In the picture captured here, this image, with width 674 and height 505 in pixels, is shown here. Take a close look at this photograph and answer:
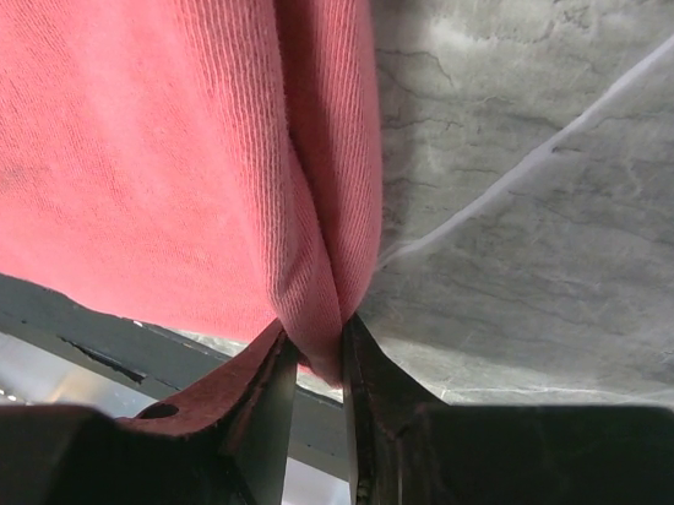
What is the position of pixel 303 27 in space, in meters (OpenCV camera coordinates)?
(-0.005, -0.034, 0.073)

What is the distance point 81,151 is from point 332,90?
0.073m

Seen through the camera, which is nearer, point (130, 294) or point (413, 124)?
point (413, 124)

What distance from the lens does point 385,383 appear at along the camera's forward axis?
0.289 feet

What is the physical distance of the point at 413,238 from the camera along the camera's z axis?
110 millimetres

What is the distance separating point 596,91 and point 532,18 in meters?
0.015

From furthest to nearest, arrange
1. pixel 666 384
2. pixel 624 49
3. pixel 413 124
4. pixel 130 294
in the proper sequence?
pixel 130 294 > pixel 666 384 > pixel 413 124 > pixel 624 49

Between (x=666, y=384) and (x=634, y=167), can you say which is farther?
(x=666, y=384)

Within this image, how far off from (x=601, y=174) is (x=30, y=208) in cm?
15.0

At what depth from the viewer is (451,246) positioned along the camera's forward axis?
0.108 m

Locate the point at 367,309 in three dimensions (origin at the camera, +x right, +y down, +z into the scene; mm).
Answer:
(9, 17, 142)

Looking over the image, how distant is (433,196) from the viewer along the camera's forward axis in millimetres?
98

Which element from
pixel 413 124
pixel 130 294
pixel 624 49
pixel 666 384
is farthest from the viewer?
pixel 130 294

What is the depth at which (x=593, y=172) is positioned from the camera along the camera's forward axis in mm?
80

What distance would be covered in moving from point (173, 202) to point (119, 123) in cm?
2.2

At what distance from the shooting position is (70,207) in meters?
0.137

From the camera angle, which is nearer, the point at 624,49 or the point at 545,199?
the point at 624,49

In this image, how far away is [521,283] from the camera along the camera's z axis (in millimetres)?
108

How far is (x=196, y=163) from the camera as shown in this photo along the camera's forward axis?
0.345 ft

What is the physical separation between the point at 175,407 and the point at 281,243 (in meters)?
0.038

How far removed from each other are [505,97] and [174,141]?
0.218 ft

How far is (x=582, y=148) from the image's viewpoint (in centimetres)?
7.8

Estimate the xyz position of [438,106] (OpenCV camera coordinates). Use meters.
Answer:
(0.017, -0.025, 0.082)
